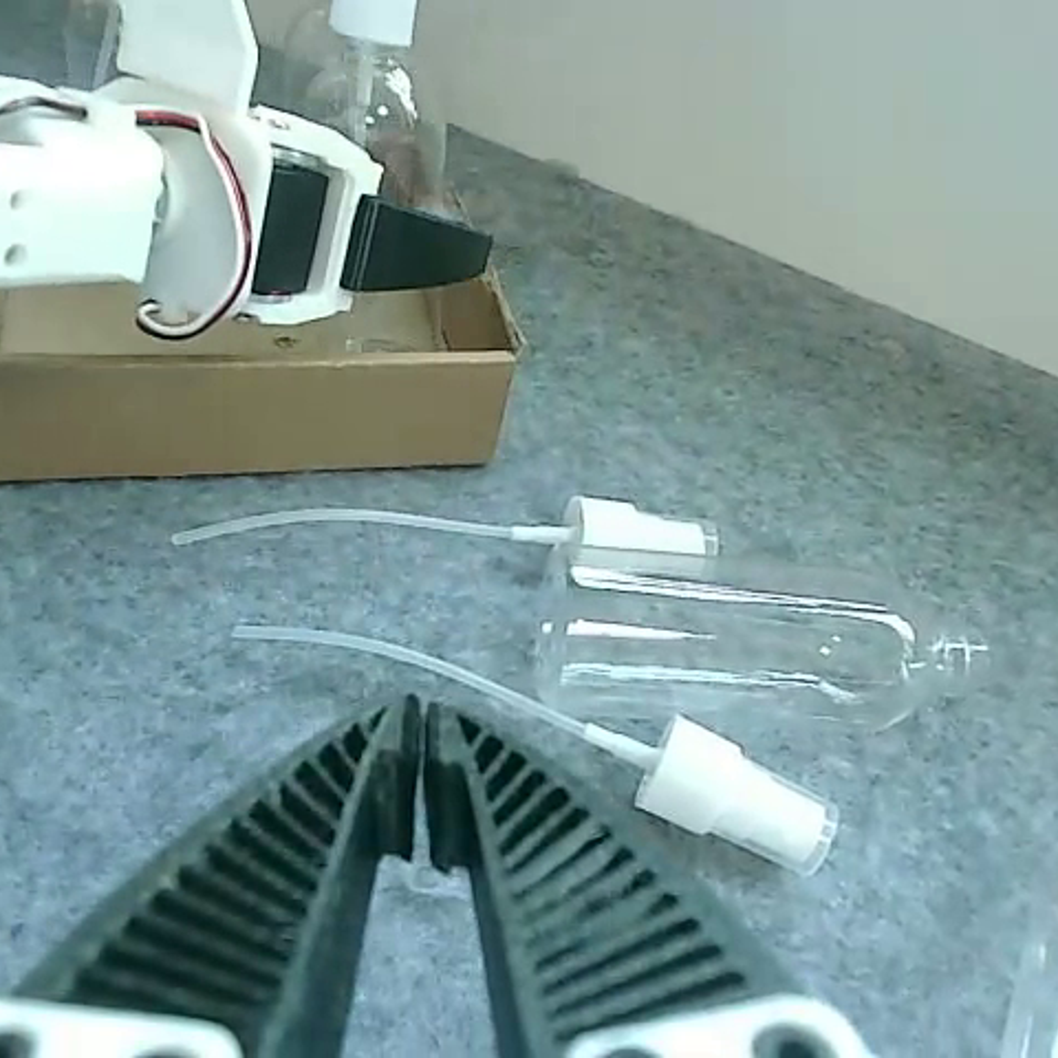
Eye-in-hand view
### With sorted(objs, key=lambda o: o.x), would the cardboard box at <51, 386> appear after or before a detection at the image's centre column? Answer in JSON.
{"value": "before"}

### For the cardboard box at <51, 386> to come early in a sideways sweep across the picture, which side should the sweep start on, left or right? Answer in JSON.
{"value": "left"}

